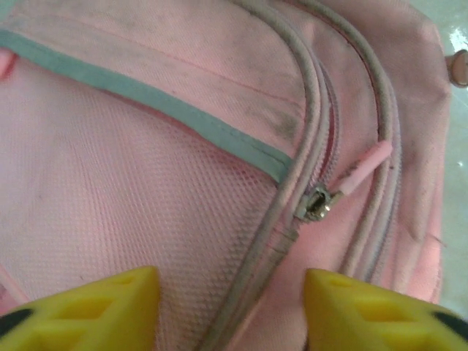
TCP correction for the backpack located at column 235, row 145 - 0.0 inches right, then 1.5 inches up
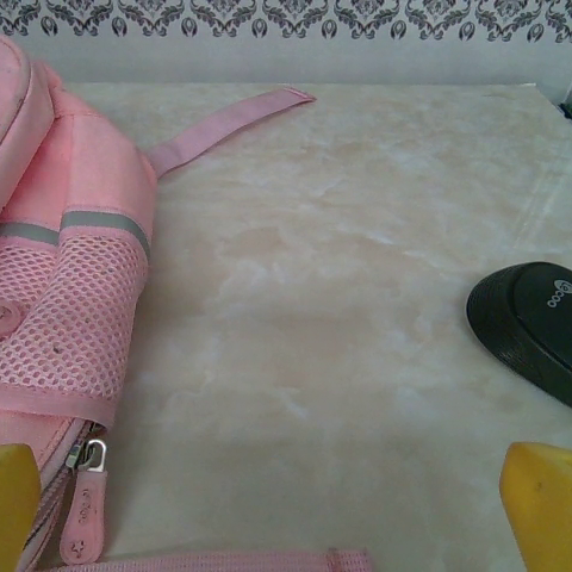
TCP correction for the strap located at column 193, row 142 - 2.2 inches left, then 0.8 inches up
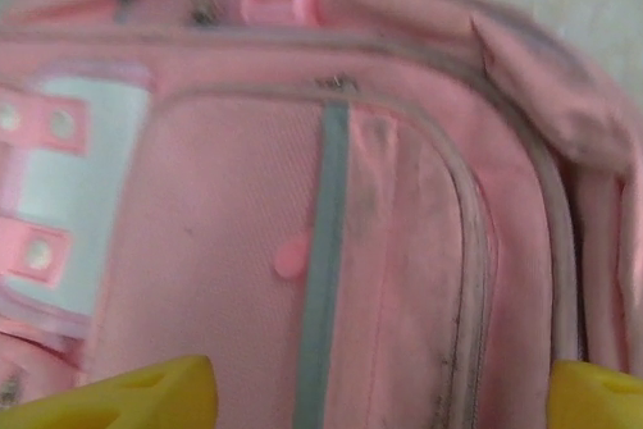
TCP correction for the pink backpack located at column 336, row 178 - 0.6 inches left, then 0.2 inches up
